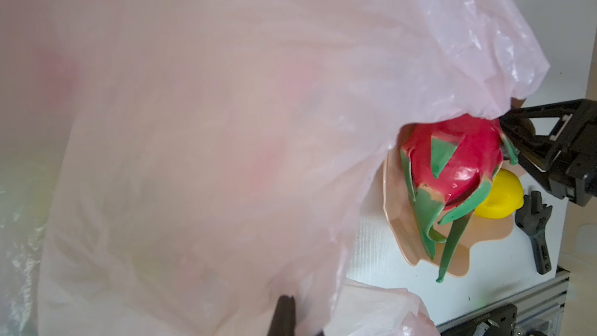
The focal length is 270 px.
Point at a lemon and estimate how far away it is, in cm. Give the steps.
Location: (503, 200)
Opposite edges: (492, 218), (517, 176)
Apparent size = √((517 − 492)² + (218 − 176)²) = 49 px
Actual size ≈ 5.9 cm
Depth = focal length × actual size ÷ apparent size = 270 × 5.9 ÷ 49 = 32.5 cm
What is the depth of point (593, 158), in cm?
23.5
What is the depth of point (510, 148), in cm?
27.9
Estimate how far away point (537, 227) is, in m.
0.494
